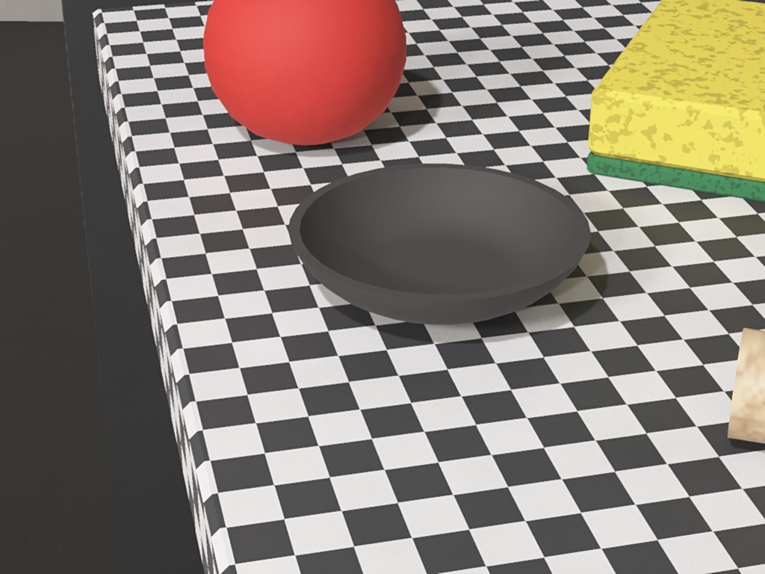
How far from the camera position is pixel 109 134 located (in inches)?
27.27

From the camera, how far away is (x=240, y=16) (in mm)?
465

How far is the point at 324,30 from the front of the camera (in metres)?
0.460

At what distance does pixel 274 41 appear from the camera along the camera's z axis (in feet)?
1.509

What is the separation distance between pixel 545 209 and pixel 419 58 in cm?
15.6

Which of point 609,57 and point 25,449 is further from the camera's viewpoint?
point 25,449

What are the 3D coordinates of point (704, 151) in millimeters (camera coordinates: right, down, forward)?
(95, -40, 460)

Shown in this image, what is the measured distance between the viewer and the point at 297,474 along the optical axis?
0.342 metres

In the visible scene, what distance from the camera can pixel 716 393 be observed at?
37.1 centimetres

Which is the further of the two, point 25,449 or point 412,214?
point 25,449

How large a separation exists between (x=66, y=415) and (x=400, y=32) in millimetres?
1600

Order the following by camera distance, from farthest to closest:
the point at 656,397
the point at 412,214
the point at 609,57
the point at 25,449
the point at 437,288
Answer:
the point at 25,449
the point at 609,57
the point at 412,214
the point at 437,288
the point at 656,397

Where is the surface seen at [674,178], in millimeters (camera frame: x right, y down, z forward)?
(87, -33, 468)

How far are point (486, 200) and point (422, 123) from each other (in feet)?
0.274

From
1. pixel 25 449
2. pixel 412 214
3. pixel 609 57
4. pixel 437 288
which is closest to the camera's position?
pixel 437 288

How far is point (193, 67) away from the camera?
55.6cm

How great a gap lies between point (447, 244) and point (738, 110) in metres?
0.097

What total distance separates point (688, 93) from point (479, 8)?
167 mm

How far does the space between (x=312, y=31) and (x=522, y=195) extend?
82 millimetres

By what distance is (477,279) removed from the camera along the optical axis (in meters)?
0.411

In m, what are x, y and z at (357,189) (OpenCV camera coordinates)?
(-0.007, -0.027, 0.433)

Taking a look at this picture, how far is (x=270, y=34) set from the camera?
1.510 ft

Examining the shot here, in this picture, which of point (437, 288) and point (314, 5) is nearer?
point (437, 288)
